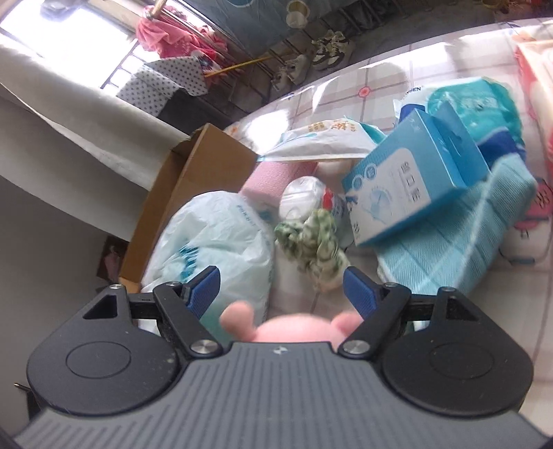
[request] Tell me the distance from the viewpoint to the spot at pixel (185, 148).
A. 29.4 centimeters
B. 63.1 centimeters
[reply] B.
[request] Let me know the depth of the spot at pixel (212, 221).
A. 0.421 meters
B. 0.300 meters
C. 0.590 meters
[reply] B.
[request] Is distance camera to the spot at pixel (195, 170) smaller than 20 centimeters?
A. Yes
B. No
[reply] B.
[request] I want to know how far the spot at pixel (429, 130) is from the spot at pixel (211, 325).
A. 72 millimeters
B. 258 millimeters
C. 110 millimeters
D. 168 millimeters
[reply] B.
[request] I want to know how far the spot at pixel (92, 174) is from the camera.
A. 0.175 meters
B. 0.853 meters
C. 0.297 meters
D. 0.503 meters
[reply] B.
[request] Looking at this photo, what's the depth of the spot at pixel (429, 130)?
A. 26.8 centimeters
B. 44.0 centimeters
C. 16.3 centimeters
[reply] C.
